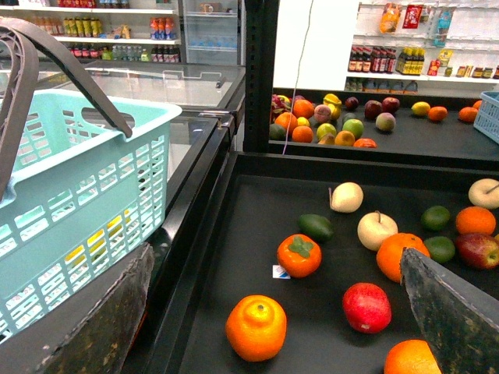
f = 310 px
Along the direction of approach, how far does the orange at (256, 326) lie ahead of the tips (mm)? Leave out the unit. 214
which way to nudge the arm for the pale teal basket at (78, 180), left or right left
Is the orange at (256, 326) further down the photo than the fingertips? yes
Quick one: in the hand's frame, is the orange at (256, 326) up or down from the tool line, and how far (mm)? down 329
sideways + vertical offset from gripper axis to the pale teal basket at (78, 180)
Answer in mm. left 170 / down 69
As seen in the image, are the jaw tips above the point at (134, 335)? yes
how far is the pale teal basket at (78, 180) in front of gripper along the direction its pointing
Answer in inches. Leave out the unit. 7
